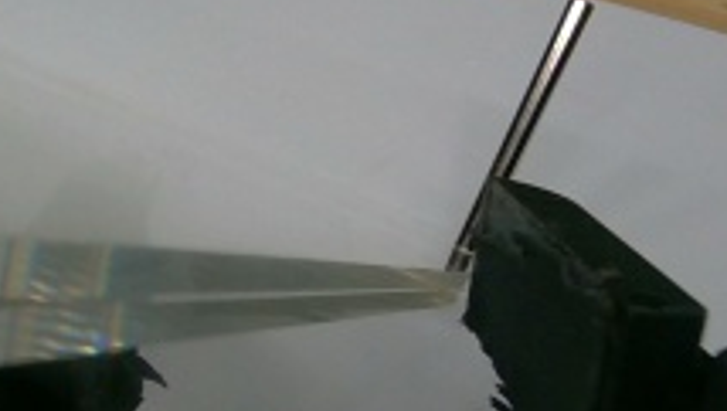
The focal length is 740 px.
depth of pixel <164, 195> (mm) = 213
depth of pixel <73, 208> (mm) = 208
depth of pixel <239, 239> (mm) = 202
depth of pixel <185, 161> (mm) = 225
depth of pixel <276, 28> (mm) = 279
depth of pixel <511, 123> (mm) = 239
